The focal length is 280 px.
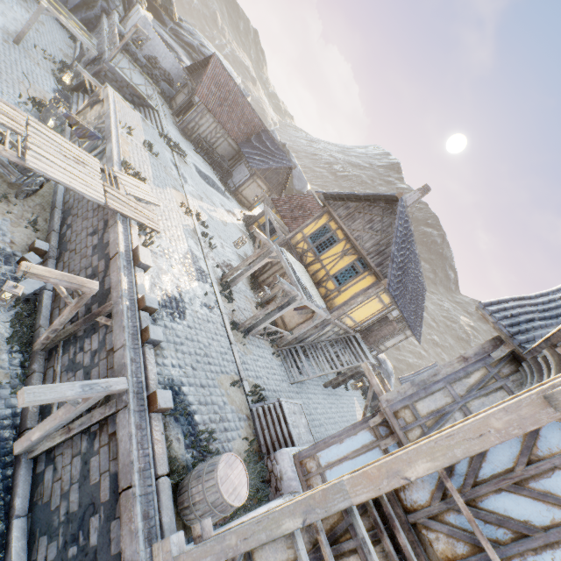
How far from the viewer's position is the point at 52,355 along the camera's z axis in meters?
7.75

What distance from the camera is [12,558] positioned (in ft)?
17.3

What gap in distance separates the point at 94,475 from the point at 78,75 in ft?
85.1

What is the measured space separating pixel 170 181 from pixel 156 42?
18.2m

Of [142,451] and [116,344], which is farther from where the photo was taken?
[116,344]

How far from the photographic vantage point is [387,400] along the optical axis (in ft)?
21.8

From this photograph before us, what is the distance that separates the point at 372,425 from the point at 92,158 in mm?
12064

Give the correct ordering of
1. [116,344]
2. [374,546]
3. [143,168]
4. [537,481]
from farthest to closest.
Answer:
[143,168]
[116,344]
[374,546]
[537,481]

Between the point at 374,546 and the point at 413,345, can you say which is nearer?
the point at 374,546

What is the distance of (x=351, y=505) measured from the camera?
10.2 ft

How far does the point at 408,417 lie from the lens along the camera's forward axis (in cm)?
627

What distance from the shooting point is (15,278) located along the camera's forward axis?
8797 millimetres

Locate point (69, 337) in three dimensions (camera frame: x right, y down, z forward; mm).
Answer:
(-5877, 1576, 7820)

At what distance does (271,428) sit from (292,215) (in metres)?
15.9

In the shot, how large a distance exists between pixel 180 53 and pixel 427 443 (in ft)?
139

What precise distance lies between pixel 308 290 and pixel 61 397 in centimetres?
917

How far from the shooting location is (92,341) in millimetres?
7434

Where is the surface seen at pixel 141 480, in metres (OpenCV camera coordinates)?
(-2.57, 3.70, 5.18)

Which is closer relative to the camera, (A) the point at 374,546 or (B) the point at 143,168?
(A) the point at 374,546

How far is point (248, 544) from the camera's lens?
3510mm

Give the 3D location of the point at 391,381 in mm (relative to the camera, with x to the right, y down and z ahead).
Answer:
(9228, 8426, 23344)

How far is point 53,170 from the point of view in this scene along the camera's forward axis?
774 centimetres

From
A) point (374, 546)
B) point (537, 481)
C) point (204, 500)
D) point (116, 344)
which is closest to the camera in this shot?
point (537, 481)
